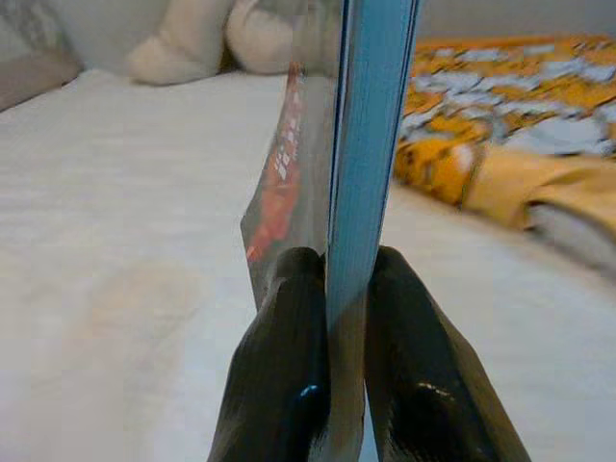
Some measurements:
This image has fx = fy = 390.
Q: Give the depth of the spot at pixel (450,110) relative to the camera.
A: 67.3 centimetres
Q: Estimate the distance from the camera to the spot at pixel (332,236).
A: 7.6 centimetres
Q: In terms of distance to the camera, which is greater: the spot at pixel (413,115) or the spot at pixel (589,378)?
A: the spot at pixel (413,115)
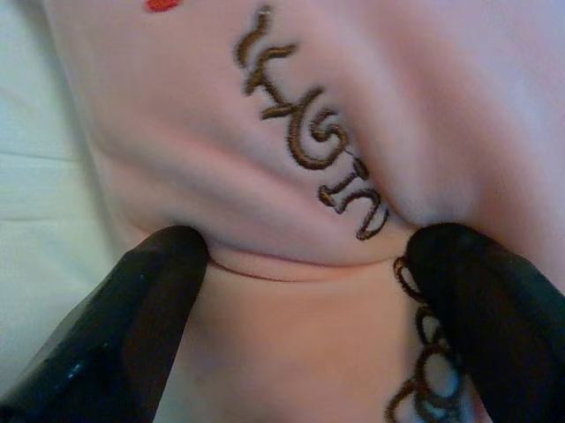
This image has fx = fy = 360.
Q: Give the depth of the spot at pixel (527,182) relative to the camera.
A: 7.7 centimetres
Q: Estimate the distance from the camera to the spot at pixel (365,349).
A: 9.1 centimetres
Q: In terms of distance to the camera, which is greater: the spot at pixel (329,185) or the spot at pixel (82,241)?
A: the spot at pixel (82,241)
